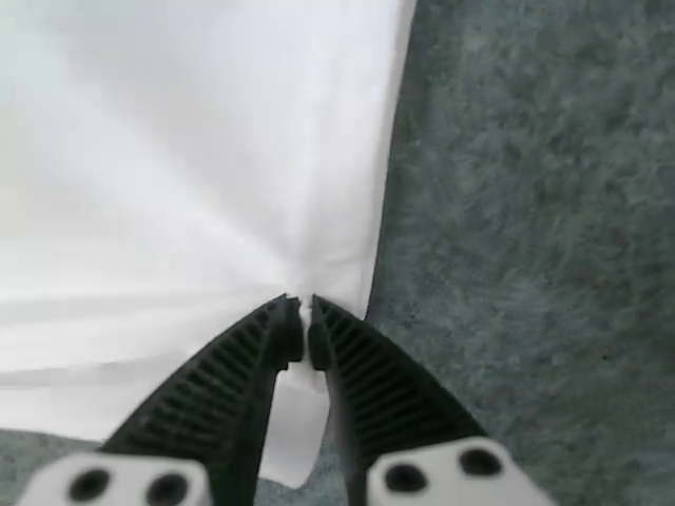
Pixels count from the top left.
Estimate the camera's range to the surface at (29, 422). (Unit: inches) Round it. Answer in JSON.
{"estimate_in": 6}
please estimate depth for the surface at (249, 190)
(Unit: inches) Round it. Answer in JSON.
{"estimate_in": 5}
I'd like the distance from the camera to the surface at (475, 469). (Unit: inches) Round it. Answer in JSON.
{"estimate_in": 3}
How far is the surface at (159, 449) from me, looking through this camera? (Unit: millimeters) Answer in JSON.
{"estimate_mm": 81}
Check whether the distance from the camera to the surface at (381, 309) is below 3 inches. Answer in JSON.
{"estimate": false}
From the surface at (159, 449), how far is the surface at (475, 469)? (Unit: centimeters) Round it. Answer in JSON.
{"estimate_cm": 5}
